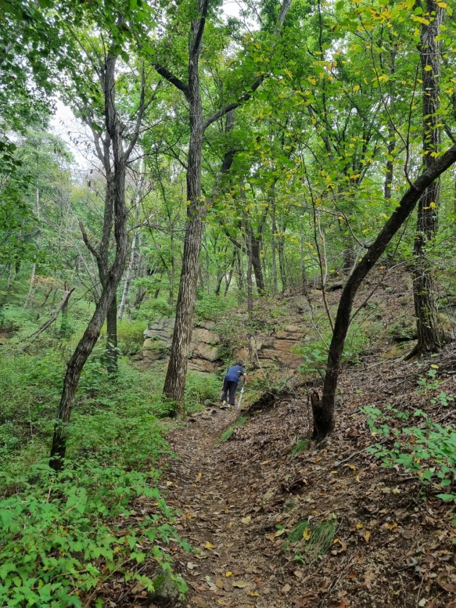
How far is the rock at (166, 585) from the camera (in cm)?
280.3
